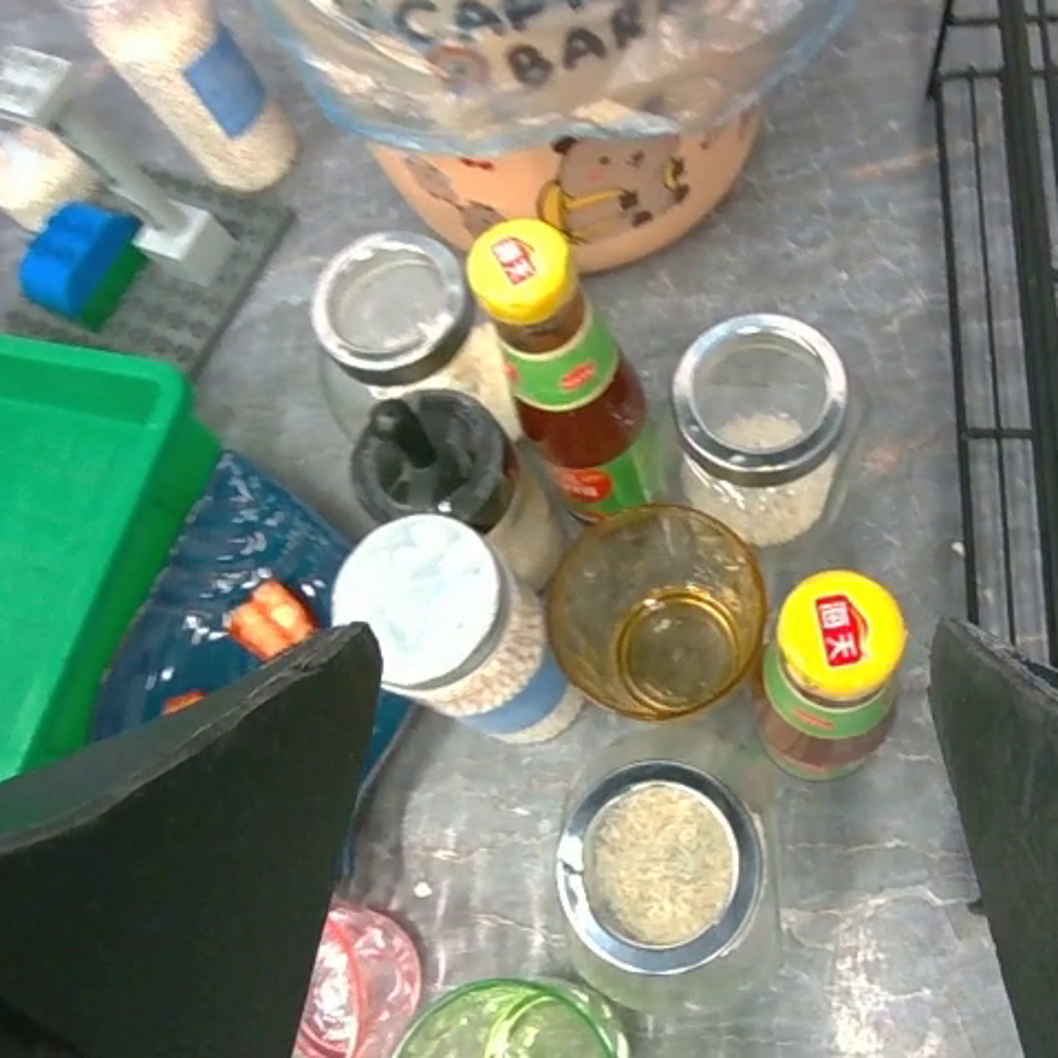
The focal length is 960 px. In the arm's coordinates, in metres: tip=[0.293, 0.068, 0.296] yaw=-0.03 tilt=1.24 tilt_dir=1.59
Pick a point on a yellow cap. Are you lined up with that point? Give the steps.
Yellow cap: at (840, 633)
Going straight down, the gripper lands at: (738, 792)
Error right in the picture ≈ 0.035 m
Error up in the picture ≈ 0.024 m
Picture right, in the arm's axes = (cos(yaw), sin(yaw)) = (cos(-0.03), sin(-0.03)) = (1.000, -0.030)
Picture up, in the arm's axes = (-sin(yaw), cos(yaw)) = (0.030, 1.000)
Move = error right × picture right + error up × picture up = 0.035 × (1.000, -0.030) + 0.024 × (0.030, 1.000) = (0.036, 0.023) m
New position = tip + move = (0.293, 0.068) + (0.036, 0.023) = (0.329, 0.091) m
Length of the move = √(0.036² + 0.023²) = 0.043 m
Lined up (within 0.02 m)? 0.043 ≥ 0.02, so no
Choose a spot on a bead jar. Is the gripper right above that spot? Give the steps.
Bead jar: at (426, 585)
Going straight down, the gripper lands at: (738, 792)
Error right in the picture ≈ -0.092 m
Error up in the picture ≈ 0.054 m
Picture right, in the arm's axes = (cos(yaw), sin(yaw)) = (cos(-0.03), sin(-0.03)) = (1.000, -0.030)
Picture up, in the arm's axes = (-sin(yaw), cos(yaw)) = (0.030, 1.000)
Move = error right × picture right + error up × picture up = -0.092 × (1.000, -0.030) + 0.054 × (0.030, 1.000) = (-0.090, 0.057) m
New position = tip + move = (0.293, 0.068) + (-0.090, 0.057) = (0.203, 0.125) m
Length of the move = √((-0.090)² + 0.057²) = 0.107 m
Lined up (within 0.02 m)? 0.107 ≥ 0.02, so no
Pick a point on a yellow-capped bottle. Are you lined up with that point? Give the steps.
Yellow-capped bottle: at (576, 384)
Going straight down, the gripper lands at: (738, 792)
Error right in the picture ≈ -0.047 m
Error up in the picture ≈ 0.129 m
Picture right, in the arm's axes = (cos(yaw), sin(yaw)) = (cos(-0.03), sin(-0.03)) = (1.000, -0.030)
Picture up, in the arm's axes = (-sin(yaw), cos(yaw)) = (0.030, 1.000)
Move = error right × picture right + error up × picture up = -0.047 × (1.000, -0.030) + 0.129 × (0.030, 1.000) = (-0.043, 0.130) m
New position = tip + move = (0.293, 0.068) + (-0.043, 0.130) = (0.250, 0.198) m
Length of the move = √((-0.043)² + 0.130²) = 0.137 m
Lined up (within 0.02 m)? 0.137 ≥ 0.02, so no
